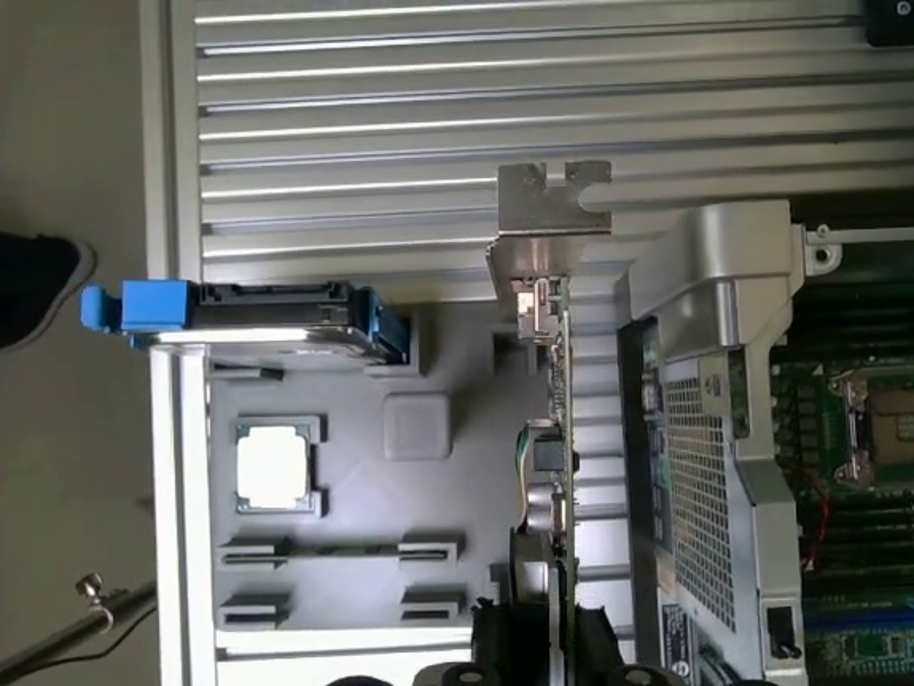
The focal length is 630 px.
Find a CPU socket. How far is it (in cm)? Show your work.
Pixel: (913, 422)
Opposite edges: (906, 367), (912, 487)
Size in pixels = √((912 - 906)² + (487 - 367)²) = 120 px
True size ≈ 7.4 cm
Distance = focal length · true size / size in pixels = 630 · 7.4 / 120 = 38.9 cm
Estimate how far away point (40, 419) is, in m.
1.240
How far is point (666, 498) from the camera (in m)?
0.360
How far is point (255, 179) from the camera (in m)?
0.417
